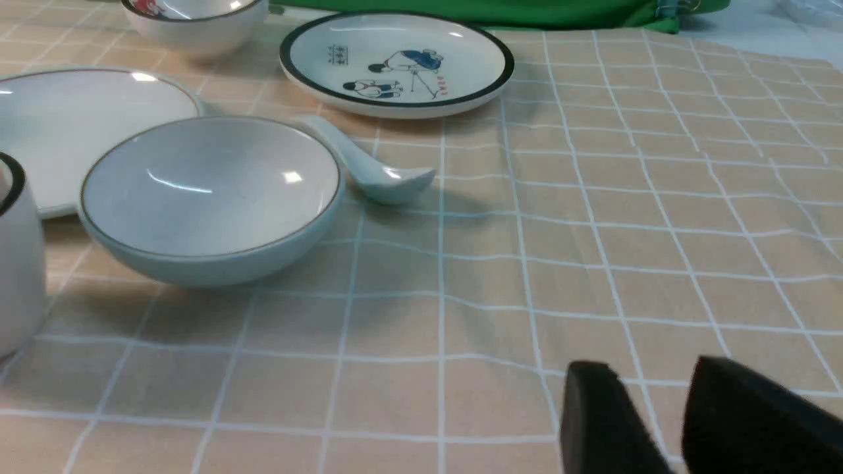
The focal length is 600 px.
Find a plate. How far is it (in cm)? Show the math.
Position in the image: (393, 64)
Endpoints: (281, 64), (513, 64)
Apparent size = 513 - 281 = 232 px
Physical size ≈ 18.5 cm
Distance = focal length * physical size / apparent size = 600 * 18.5 / 232 = 47.8 cm
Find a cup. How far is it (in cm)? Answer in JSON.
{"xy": [22, 234], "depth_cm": 23.9}
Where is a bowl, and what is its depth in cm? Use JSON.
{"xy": [212, 195], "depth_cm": 36.3}
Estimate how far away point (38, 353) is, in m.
0.274
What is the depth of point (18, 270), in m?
0.243
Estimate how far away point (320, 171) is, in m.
0.341
